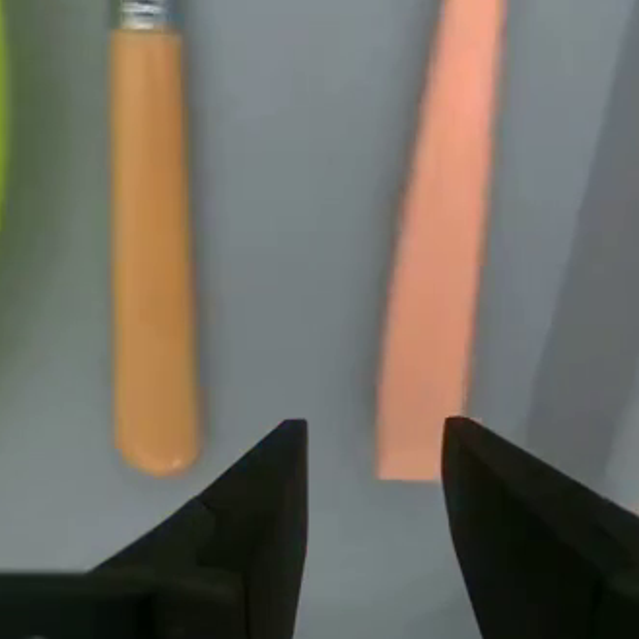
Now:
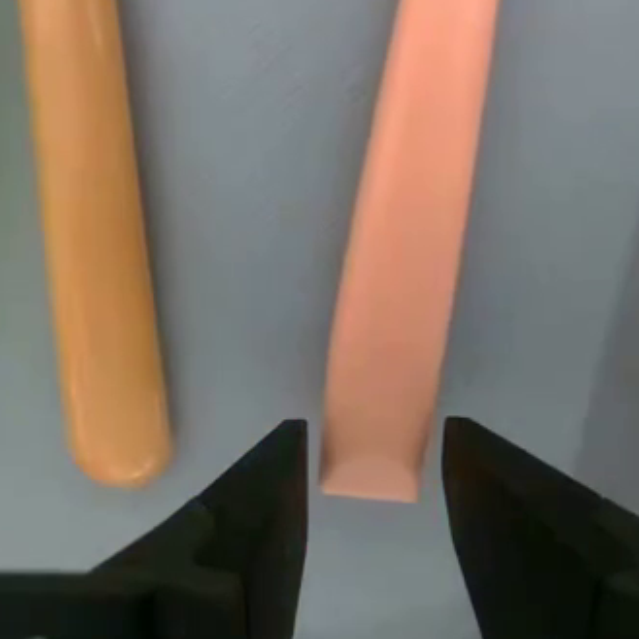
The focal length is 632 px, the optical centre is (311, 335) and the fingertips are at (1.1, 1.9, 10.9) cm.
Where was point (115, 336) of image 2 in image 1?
[162, 352]
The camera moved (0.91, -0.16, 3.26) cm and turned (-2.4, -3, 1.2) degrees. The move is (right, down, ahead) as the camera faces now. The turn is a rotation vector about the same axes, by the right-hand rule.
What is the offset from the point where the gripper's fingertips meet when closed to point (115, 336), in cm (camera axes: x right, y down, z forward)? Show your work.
In image 1: (162, 352)
Lens distortion: small
With the camera's turn undone = (162, 352) rotated by (2.4, 3, -1.2) degrees = (197, 328)
Shift in x = 197 - 115 = 82 px
Pixels from centre = 197 - 311 = -114 px
Depth = (focal length * move right - pixels from centre * move ahead) / shift = (632 * 0.91 - (-114) * 3.26) / 82 = (575.12 - (-371.64)) / 82 = 946.76 / 82 = 11.5 cm
Right of the camera = (x - centre x) * depth / focal length = (115 - 311) * 11.5 / 632 = -3.6 cm
Down from the camera = (y - centre y) * depth / focal length = (336 - 335) * 11.5 / 632 = 0.0 cm
Offset = (right, down, depth) - fingertips = (-3.6, 0.0, 11.5) - (1.1, 1.9, 10.9) = (-4.7, -1.9, 0.6) cm
Would closing now pinch that exact spot? maybe
